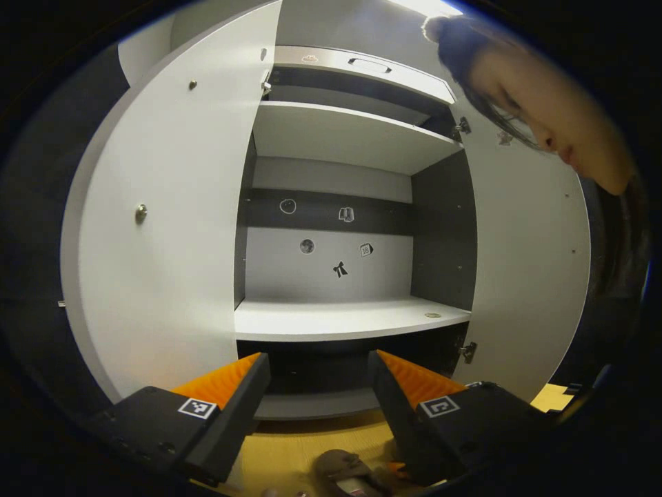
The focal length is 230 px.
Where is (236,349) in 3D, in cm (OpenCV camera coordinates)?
(-14.6, 17.9, 28.7)

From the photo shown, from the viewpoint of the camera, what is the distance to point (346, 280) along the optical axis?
0.639 m

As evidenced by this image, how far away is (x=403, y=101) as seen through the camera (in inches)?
18.72

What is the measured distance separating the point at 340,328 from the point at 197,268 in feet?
0.927

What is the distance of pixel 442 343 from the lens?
1.570 feet

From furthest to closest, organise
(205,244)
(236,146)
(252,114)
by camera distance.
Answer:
(252,114)
(236,146)
(205,244)

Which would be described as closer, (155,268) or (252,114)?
(155,268)

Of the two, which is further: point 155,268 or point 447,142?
point 447,142

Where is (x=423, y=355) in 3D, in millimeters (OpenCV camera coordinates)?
(280, 353, 540)

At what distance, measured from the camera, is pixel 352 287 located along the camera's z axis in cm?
64.3

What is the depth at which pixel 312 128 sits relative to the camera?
1.453 feet

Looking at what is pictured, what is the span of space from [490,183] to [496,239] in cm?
13.6

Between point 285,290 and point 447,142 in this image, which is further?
point 285,290

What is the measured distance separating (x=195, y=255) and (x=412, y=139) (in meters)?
0.531

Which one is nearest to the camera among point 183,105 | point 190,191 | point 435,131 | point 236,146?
point 183,105

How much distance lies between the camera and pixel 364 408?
37.6 cm

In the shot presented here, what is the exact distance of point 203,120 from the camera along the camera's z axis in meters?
0.128

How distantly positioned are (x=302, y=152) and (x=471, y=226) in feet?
1.627

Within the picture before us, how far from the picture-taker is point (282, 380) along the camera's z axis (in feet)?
1.529

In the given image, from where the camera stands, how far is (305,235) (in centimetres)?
61.7

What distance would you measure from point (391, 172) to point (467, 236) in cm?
36.9

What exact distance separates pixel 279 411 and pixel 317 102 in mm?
921

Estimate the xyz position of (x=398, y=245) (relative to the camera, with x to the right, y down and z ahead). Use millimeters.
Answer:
(217, -12, 685)
